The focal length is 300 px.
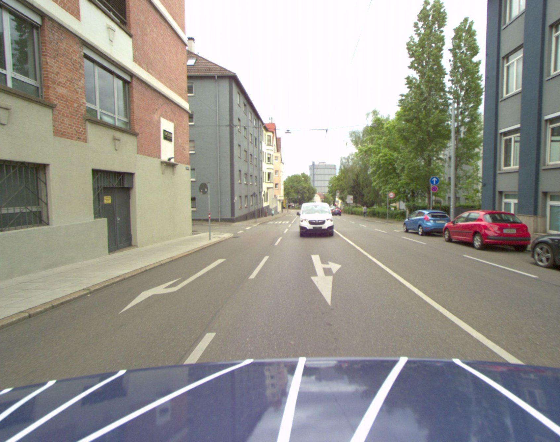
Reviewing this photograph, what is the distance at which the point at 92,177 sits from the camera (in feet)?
33.0

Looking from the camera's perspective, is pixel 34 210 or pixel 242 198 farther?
pixel 242 198

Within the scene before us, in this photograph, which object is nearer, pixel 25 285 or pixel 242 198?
pixel 25 285

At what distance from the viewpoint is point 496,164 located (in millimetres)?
15105

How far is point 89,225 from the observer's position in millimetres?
9607

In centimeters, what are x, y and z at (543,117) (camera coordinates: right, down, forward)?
(1147, -448, 1194)

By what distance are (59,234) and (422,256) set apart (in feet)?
34.9

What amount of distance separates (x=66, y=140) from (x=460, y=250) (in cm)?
1355

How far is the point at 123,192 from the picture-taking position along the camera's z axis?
38.1 ft

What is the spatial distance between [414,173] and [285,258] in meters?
21.2

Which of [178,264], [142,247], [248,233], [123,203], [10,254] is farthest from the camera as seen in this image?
[248,233]

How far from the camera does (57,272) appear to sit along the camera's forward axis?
8460 millimetres

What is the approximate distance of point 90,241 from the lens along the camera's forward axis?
9.63 m

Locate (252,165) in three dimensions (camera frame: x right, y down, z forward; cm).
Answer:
(-323, -707, 3817)

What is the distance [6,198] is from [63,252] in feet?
6.34

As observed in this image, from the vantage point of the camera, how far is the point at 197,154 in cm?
2843

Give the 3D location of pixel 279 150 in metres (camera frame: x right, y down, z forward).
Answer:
(0.19, -17.15, 72.56)

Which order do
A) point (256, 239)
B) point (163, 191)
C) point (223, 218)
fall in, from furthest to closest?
point (223, 218) > point (256, 239) > point (163, 191)

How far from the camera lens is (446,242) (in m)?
13.0

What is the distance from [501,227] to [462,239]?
1.83 metres

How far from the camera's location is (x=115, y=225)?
11220 millimetres

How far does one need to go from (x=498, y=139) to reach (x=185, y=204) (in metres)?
17.2

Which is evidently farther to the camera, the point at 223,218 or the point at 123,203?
the point at 223,218
